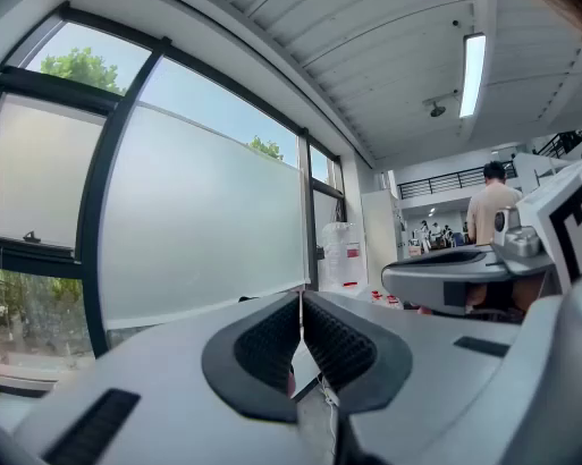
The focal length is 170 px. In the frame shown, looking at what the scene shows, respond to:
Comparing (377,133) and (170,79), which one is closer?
(170,79)

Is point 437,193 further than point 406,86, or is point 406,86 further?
point 437,193

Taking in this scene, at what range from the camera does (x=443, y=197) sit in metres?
5.33

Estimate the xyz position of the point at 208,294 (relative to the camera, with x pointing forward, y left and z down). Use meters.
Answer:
(1.020, 0.518, 0.398)

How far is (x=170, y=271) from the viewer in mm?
862

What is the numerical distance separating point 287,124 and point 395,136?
1.98 m

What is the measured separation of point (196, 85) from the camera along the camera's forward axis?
95.1 cm

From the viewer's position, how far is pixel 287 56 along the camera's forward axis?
1071mm

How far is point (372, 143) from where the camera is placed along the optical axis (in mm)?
2622

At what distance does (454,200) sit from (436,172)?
4.322 ft

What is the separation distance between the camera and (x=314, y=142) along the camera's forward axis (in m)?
2.13

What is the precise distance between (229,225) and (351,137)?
2161mm

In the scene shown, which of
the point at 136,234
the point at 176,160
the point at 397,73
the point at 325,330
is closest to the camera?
the point at 325,330

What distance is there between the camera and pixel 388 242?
2086 millimetres

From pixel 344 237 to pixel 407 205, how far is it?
668.8cm

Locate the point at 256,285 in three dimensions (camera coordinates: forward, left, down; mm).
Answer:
(1317, 262, 412)

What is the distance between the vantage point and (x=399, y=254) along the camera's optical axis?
2.17 m

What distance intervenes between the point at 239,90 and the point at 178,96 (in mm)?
593

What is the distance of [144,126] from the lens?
2.359 ft

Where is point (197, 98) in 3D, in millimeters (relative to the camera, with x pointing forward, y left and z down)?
(974, 720, -990)

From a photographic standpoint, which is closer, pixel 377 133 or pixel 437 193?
pixel 377 133

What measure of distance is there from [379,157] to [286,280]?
3098 millimetres

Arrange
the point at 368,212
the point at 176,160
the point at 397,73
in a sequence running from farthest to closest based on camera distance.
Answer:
1. the point at 368,212
2. the point at 397,73
3. the point at 176,160
